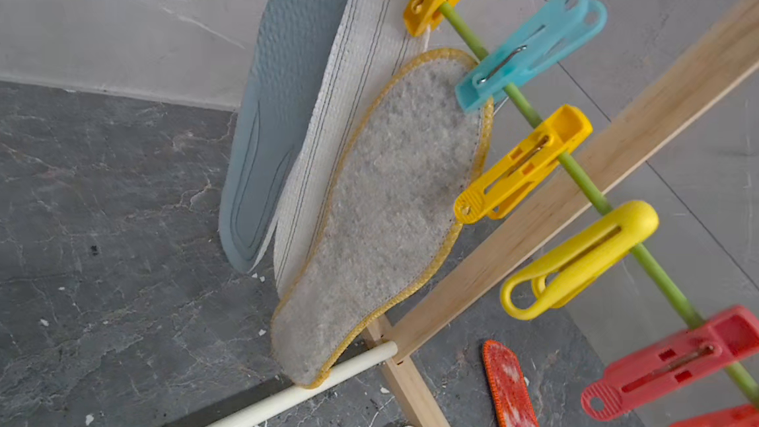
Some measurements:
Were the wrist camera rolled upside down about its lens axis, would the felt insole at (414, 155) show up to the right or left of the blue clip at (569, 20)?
right
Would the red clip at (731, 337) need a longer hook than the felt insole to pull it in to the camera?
no
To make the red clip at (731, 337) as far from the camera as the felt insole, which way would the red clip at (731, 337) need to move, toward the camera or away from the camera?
away from the camera
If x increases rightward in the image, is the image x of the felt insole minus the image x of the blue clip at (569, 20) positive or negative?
negative
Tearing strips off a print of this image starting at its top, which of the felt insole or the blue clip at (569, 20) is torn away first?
the blue clip
